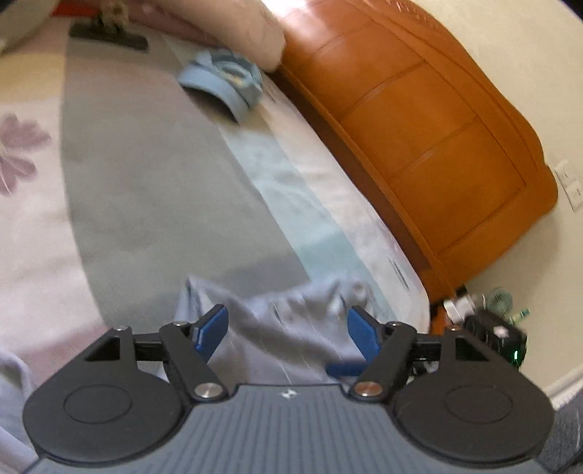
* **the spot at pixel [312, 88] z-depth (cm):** 81
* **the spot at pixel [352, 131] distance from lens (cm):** 77
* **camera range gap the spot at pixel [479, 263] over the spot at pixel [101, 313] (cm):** 50
